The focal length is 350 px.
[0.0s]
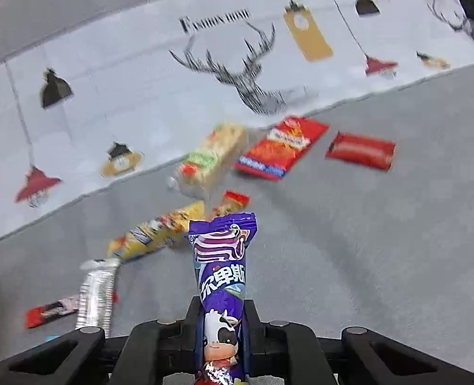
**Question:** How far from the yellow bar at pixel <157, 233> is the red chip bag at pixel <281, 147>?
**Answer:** around 0.200 m

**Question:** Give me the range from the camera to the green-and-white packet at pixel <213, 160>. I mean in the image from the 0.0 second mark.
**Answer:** around 0.415 m

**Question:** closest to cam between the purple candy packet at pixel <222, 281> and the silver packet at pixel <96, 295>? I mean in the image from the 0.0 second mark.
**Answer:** the purple candy packet

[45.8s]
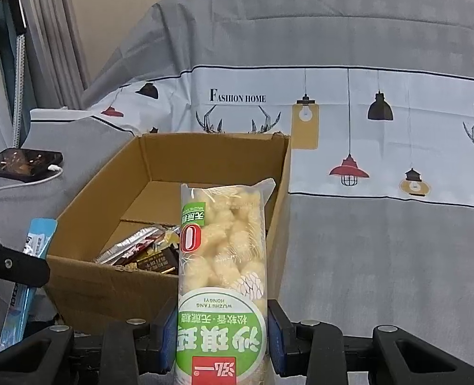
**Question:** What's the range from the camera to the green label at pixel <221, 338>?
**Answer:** around 0.109 m

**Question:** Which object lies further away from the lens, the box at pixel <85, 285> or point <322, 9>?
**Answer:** point <322, 9>

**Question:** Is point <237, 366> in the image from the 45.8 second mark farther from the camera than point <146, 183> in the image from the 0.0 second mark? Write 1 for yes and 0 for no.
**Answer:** 0

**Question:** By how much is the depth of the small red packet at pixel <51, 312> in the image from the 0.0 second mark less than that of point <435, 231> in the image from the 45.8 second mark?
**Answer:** 0.223 m

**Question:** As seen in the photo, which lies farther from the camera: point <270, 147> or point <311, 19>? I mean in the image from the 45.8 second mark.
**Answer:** point <311, 19>

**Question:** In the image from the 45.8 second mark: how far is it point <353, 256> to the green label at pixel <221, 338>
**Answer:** around 0.437 m

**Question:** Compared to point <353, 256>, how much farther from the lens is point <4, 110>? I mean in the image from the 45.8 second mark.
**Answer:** around 0.529 m

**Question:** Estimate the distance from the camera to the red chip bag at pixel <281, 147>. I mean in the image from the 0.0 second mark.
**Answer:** around 0.441 m

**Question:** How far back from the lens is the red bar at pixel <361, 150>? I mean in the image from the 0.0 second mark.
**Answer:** around 0.409 m

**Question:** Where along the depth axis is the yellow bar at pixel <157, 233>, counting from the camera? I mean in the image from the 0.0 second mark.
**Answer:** around 0.327 m

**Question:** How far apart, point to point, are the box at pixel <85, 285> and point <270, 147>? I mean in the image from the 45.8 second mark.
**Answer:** around 0.373 m

